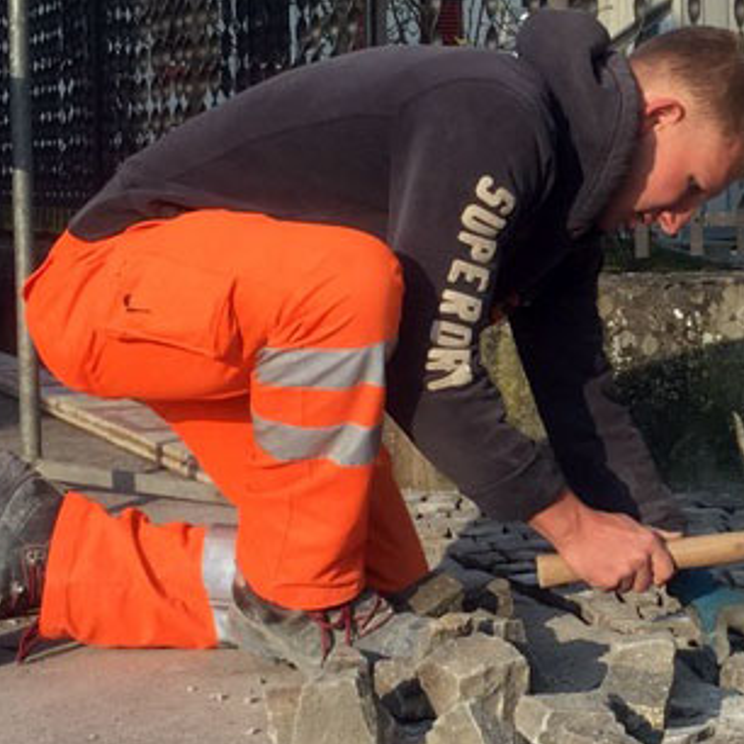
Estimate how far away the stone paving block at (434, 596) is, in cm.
417.2
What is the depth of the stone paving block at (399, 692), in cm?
364.3
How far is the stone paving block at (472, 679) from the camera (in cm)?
350.8
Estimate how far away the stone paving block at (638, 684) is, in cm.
362.3
